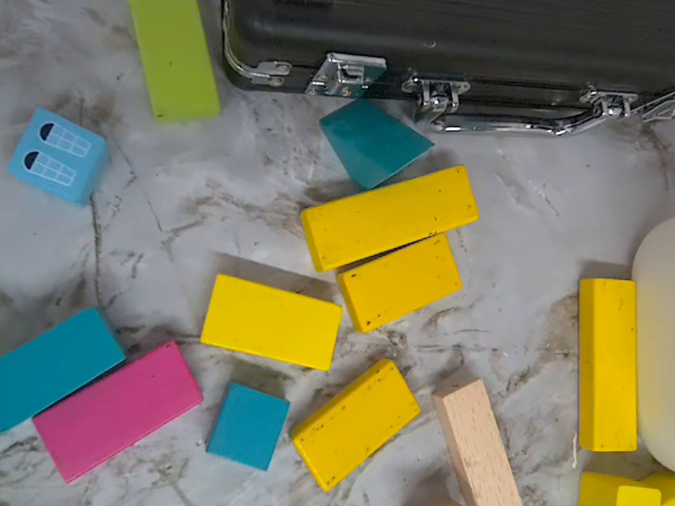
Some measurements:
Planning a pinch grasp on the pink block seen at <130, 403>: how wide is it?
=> roughly 1.1 inches
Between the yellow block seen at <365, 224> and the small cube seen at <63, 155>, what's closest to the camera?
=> the small cube
